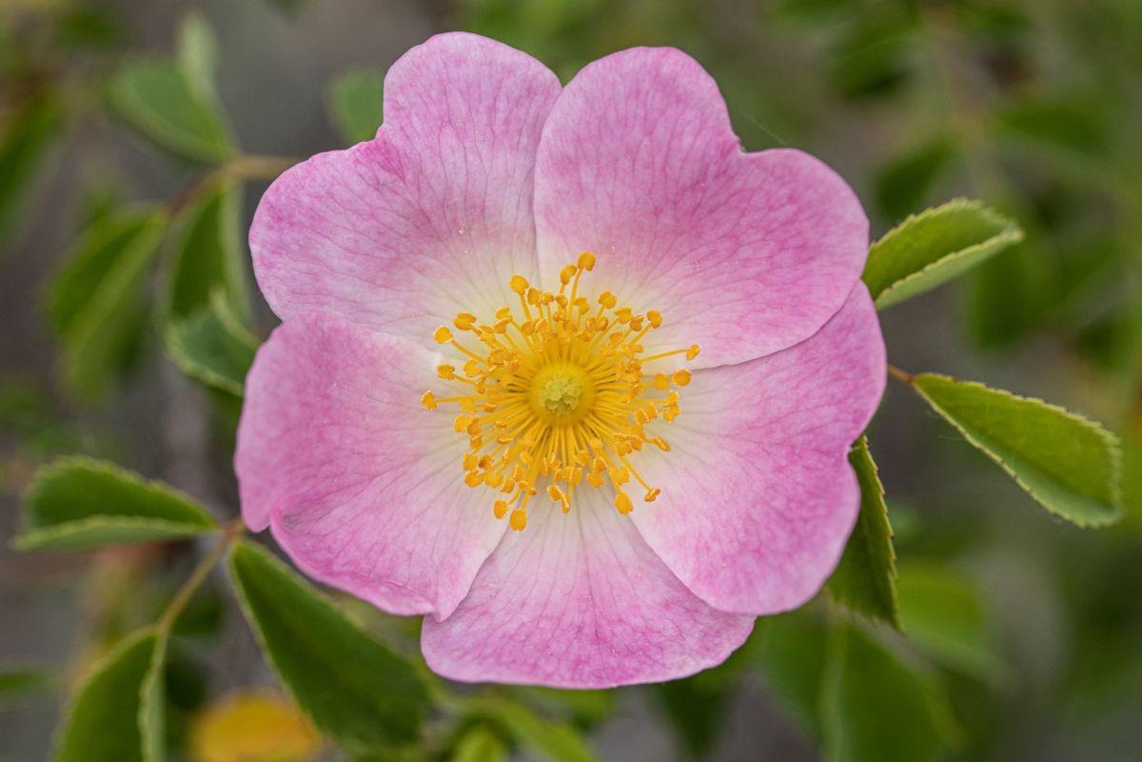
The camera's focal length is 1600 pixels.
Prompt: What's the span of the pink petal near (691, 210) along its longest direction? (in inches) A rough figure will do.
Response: 1 in

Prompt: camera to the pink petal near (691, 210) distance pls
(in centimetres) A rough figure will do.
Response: 11 cm

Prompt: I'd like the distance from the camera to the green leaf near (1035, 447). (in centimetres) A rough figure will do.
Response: 11 cm

